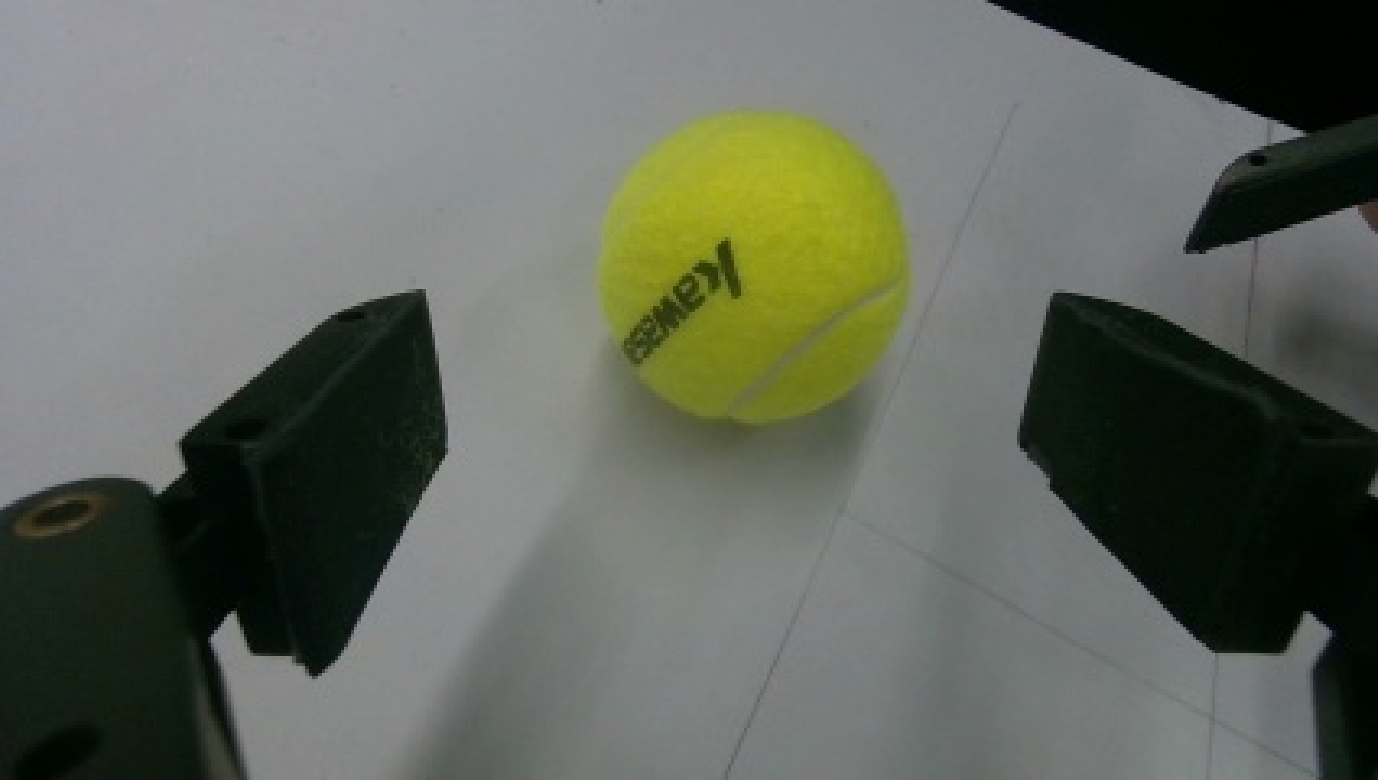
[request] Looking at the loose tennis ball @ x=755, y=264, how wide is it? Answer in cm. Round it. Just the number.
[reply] 6
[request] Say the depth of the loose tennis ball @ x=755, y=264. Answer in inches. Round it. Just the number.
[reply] 5
